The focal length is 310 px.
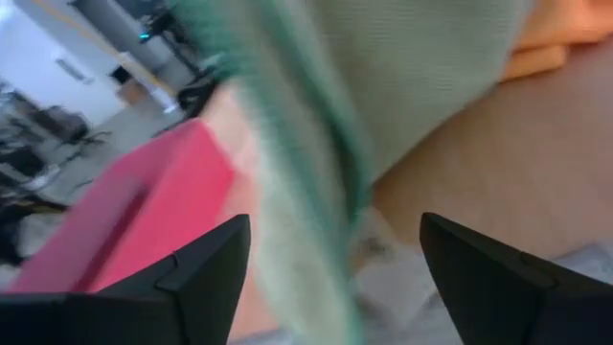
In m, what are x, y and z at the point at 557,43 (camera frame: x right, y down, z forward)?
(0.160, -0.085, 0.197)

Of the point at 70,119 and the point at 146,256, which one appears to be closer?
the point at 146,256

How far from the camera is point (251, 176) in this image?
32.3cm

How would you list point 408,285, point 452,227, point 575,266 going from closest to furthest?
point 452,227, point 575,266, point 408,285

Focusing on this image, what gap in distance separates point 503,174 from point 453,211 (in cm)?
3.4

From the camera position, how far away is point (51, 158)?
155.43 inches

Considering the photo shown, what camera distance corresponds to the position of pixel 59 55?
4.000 metres

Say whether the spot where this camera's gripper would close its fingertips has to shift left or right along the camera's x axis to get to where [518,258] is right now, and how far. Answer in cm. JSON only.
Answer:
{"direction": "right", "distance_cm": 3.9}

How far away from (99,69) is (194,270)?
17.200ft

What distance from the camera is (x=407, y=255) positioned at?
168mm

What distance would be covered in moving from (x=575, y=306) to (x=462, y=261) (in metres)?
0.031

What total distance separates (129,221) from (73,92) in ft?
16.452

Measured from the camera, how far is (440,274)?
0.094m

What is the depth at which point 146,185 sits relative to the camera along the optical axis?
401 mm

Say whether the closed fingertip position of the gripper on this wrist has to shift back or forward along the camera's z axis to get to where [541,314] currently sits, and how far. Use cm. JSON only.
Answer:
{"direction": "back", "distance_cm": 5.1}

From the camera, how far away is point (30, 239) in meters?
2.730

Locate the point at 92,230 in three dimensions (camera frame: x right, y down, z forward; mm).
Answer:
(-256, 65, 363)

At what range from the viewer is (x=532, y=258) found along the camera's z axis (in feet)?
0.234

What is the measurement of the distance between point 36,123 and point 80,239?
4.785 m

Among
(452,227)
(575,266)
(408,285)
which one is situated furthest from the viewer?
(408,285)

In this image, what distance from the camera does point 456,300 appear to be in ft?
0.282

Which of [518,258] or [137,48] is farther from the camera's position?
[137,48]

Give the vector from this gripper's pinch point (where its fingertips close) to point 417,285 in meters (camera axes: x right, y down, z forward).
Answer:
(0.044, 0.036, 0.045)

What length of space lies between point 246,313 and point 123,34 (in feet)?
14.959

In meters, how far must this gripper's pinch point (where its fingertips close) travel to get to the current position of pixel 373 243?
0.083

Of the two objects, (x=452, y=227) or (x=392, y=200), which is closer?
(x=452, y=227)

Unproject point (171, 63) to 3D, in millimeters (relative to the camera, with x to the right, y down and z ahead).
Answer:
(-1785, -1452, 4014)
